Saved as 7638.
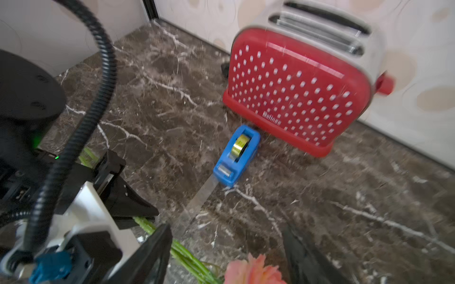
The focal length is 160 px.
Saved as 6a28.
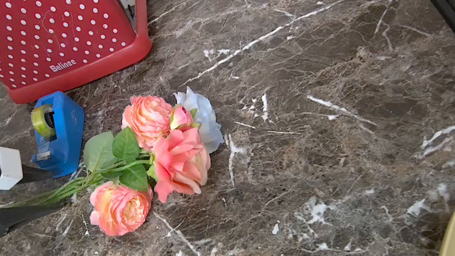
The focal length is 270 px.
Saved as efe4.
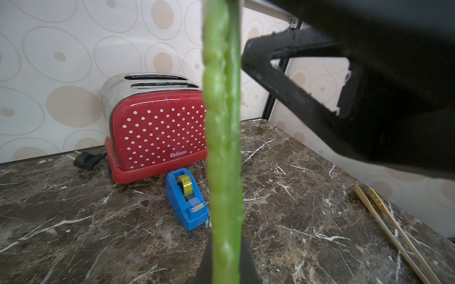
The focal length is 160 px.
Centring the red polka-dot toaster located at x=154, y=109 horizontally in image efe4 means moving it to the right.
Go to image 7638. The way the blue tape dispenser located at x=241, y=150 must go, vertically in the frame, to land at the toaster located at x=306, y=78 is up.
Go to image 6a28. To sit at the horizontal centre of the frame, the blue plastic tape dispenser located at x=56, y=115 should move right.
